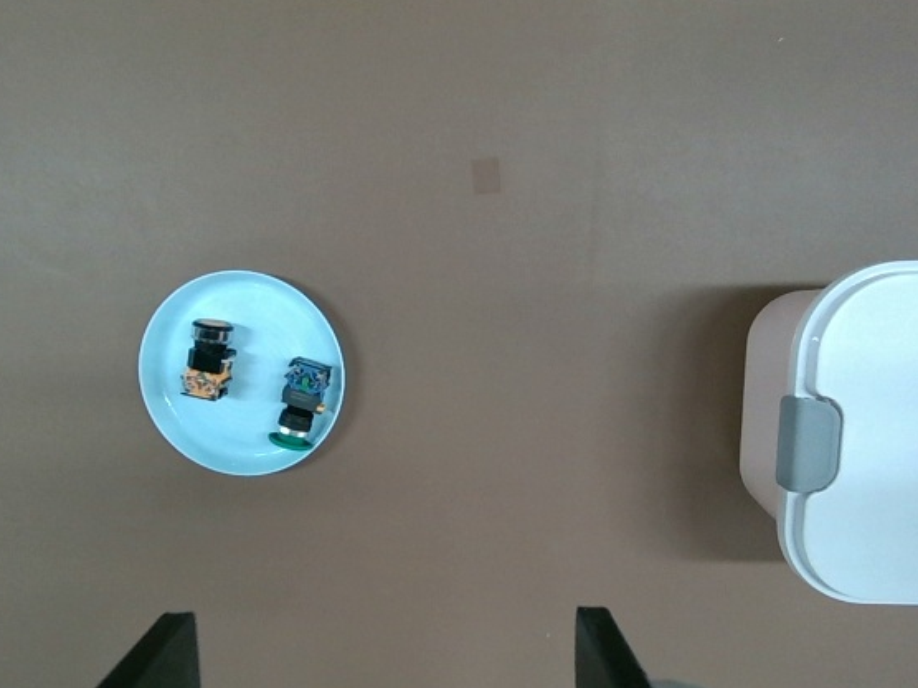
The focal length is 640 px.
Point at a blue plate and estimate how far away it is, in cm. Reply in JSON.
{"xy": [222, 434], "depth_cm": 59.3}
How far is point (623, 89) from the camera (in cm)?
53.0
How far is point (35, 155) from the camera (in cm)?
55.8
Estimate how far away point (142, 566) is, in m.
0.621
